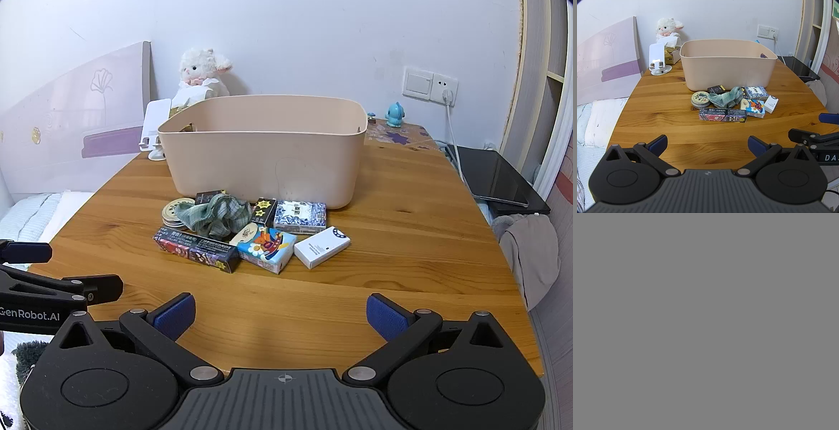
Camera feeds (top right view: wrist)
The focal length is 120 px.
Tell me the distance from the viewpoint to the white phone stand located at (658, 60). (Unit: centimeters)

It's roughly 42.9 cm from the lens.

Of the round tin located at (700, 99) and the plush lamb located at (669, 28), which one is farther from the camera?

The plush lamb is more distant.

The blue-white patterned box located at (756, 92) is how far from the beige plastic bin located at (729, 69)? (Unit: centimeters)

10.7 cm

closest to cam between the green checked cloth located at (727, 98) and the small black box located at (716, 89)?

That would be the green checked cloth.

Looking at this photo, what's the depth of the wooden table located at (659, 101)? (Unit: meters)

About 0.347 m.

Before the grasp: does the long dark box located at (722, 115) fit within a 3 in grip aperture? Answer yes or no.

yes

